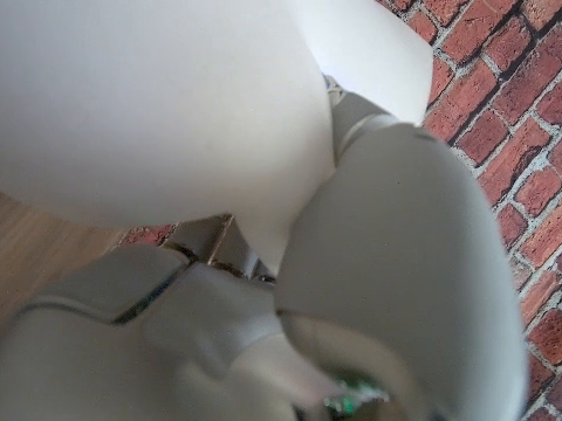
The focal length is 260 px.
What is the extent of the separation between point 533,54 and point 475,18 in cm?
12.0

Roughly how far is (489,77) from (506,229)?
256 millimetres

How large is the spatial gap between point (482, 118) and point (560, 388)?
46.9cm

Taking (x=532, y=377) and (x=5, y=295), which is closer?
(x=5, y=295)

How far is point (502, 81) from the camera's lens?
461mm

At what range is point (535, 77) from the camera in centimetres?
46.0

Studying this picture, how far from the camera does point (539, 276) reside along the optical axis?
0.46 metres

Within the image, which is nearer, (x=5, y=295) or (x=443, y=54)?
(x=5, y=295)

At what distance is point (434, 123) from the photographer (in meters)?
0.46

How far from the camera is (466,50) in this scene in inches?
18.29

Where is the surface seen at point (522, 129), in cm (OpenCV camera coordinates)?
(43.9, -13.6, 46.0)

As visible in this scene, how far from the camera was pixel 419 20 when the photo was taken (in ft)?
1.54

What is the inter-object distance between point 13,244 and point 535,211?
78.1cm

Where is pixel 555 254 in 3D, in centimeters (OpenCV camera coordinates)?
(50.9, 7.6, 45.9)

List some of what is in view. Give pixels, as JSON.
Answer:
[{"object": "foam", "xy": [112, 105]}]

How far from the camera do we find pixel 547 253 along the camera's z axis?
459mm

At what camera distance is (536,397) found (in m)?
0.44
